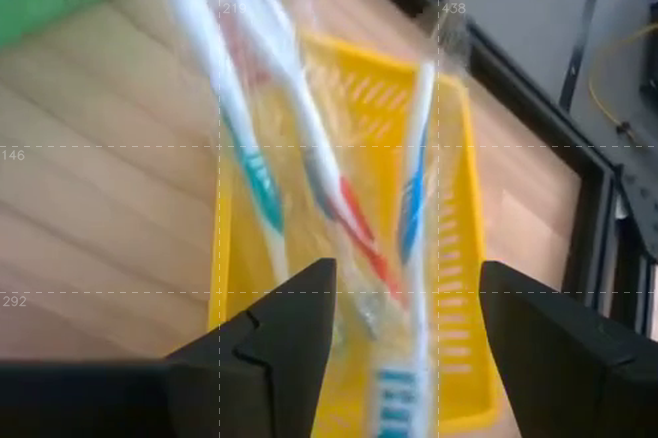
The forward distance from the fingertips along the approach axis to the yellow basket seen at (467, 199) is 8.7 cm.
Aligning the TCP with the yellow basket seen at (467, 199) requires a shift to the right.
